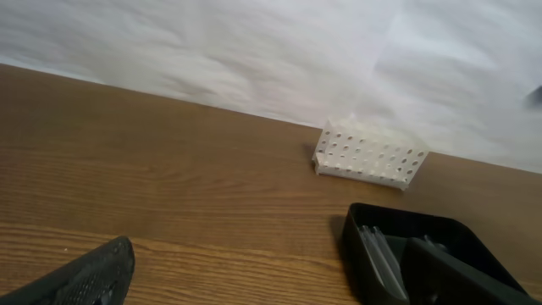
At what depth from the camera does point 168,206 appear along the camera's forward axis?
0.336m

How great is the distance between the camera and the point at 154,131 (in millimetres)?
473

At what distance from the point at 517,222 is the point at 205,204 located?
23.05 inches

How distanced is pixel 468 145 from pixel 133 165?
0.797 meters

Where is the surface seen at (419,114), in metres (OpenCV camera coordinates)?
(0.373, -0.094, 0.663)

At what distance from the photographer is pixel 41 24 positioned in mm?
518

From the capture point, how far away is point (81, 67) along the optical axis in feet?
1.849

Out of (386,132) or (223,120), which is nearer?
(386,132)

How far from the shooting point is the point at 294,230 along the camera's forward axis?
0.354 metres

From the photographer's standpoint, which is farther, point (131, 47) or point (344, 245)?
point (131, 47)

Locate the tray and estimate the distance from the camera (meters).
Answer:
(351,249), 0.329 meters

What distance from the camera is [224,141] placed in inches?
19.80

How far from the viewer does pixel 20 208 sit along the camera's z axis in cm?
28.3

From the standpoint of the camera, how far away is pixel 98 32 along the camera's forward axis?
1.735 ft

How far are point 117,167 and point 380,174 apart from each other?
0.438 m

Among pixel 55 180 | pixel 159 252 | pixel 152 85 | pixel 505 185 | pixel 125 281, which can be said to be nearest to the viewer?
pixel 125 281

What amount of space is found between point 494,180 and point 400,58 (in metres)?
0.387

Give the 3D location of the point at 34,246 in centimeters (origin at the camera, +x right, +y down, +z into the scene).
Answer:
(-21.6, 8.7, 25.3)
